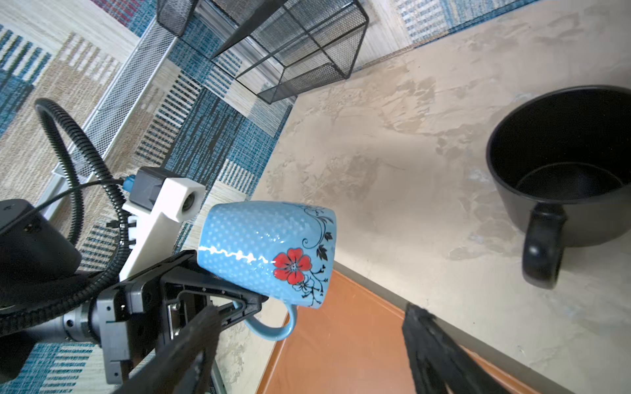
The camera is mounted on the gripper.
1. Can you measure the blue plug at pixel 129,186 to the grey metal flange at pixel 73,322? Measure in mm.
approximately 111 millimeters
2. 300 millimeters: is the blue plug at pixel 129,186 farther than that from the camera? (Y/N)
N
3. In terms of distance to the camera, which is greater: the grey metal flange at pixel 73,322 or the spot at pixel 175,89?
the spot at pixel 175,89
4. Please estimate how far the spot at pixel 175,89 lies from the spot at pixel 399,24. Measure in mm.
approximately 567 millimeters
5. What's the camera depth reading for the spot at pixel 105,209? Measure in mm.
approximately 543 millimeters
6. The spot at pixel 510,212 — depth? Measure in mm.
approximately 201 millimeters
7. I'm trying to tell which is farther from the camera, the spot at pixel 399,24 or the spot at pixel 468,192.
the spot at pixel 399,24
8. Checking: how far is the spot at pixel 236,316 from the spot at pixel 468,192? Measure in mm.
approximately 278 millimeters
